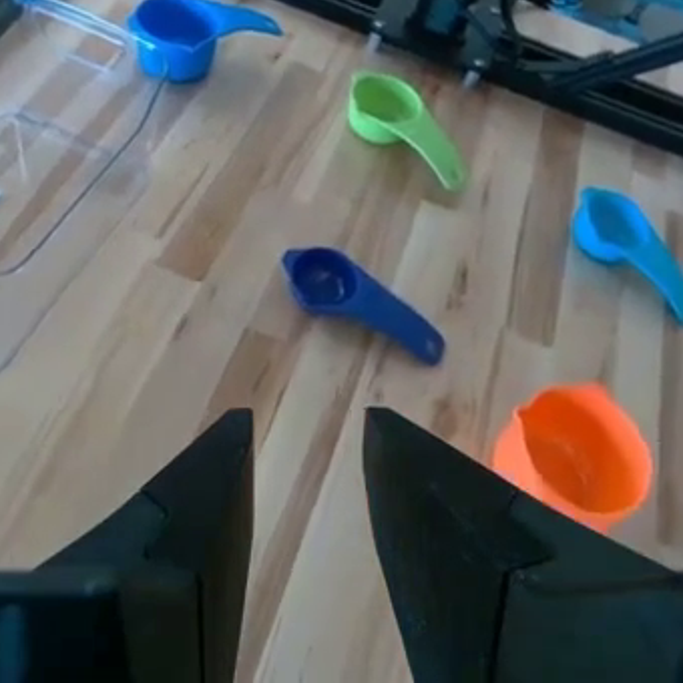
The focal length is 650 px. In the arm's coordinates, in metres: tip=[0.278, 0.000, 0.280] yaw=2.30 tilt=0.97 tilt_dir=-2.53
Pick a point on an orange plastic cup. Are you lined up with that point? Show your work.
Orange plastic cup: pixel (571, 450)
Going straight down, the gripper lands at: (188, 674)
Offset right in the image ≈ 0.251 m
Offset up in the image ≈ 0.138 m
Image right, in the arm's axes = (cos(yaw), sin(yaw)) = (cos(2.30), sin(2.30)) = (-0.666, 0.746)
Image up, in the arm's axes = (-sin(yaw), cos(yaw)) = (-0.746, -0.666)
Move = offset right × image right + offset up × image up = 0.251 × (-0.666, 0.746) + 0.138 × (-0.746, -0.666) = (-0.270, 0.095) m
New position = tip + move = (0.278, 0.000) + (-0.270, 0.095) = (0.008, 0.095) m
Length of the move = √((-0.270)² + 0.095²) = 0.286 m
Lined up (within 0.02 m)? 0.286 ≥ 0.02, so no
